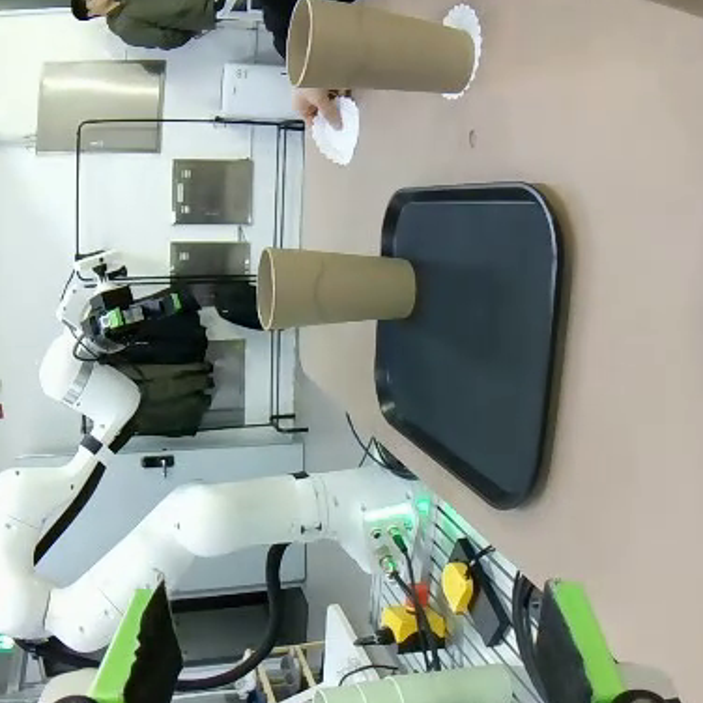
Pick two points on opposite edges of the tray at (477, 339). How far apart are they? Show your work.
Actual size ≈ 26.5 cm
Edge pixels: (463, 483), (478, 184)
Size in pixels = √((478 - 463)² + (483 - 184)²) = 299 px
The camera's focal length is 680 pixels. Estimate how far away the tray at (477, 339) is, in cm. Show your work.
Depth = focal length · actual size / size in pixels = 680 · 26.5 / 299 = 60.3 cm
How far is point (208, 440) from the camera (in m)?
4.414
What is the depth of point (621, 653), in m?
0.417
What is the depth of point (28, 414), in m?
4.180
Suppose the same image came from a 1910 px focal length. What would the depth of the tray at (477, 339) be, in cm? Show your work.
Depth = focal length · actual size / size in pixels = 1910 · 26.5 / 299 = 169.3 cm
